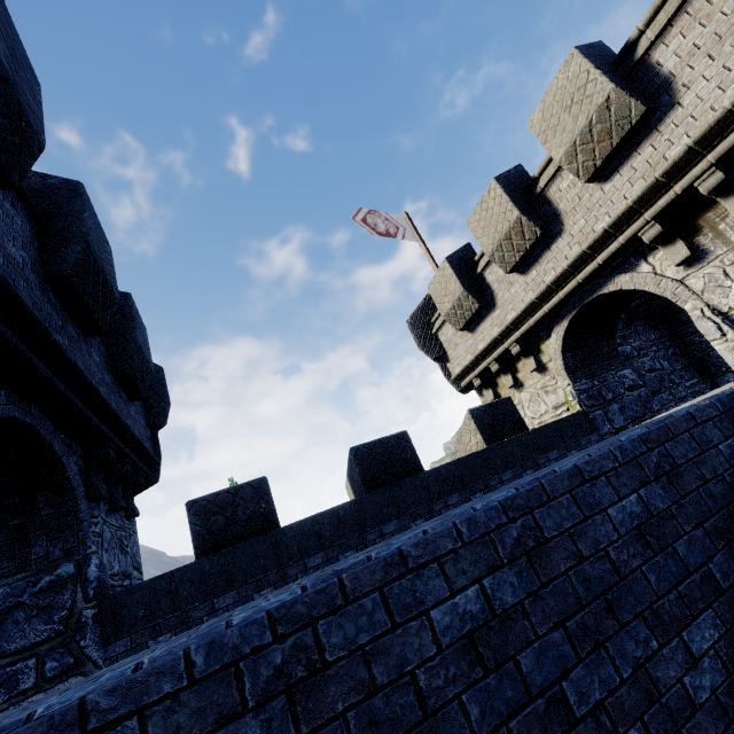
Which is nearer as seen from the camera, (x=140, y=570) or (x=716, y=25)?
(x=716, y=25)

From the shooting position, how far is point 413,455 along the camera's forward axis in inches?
299

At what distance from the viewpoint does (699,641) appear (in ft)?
9.37

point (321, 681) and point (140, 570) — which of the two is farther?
point (140, 570)

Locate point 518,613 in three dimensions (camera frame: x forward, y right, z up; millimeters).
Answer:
(2611, 1081, -1750)

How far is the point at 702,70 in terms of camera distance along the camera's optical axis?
17.6 feet

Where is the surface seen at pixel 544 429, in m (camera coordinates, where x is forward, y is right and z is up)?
(8.01, 3.87, -1.36)

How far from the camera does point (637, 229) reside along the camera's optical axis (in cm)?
661

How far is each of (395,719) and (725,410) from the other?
15.7 feet

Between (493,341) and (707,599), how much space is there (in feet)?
25.4

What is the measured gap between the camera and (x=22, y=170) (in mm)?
3600

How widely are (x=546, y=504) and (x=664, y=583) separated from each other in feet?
3.71

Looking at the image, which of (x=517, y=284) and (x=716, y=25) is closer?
(x=716, y=25)

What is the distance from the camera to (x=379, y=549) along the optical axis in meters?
2.69

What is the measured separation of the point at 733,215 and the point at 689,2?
311cm

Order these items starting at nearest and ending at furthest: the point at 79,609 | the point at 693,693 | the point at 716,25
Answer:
the point at 693,693
the point at 79,609
the point at 716,25

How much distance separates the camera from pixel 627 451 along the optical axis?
141 inches

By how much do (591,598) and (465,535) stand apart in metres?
1.09

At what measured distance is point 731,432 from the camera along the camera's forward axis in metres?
4.11

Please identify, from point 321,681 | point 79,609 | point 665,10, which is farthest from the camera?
point 665,10

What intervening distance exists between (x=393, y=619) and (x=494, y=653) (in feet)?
2.40

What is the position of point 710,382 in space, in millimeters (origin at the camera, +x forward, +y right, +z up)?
(12789, 11970, -540)

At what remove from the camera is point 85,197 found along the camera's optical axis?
5.28 m
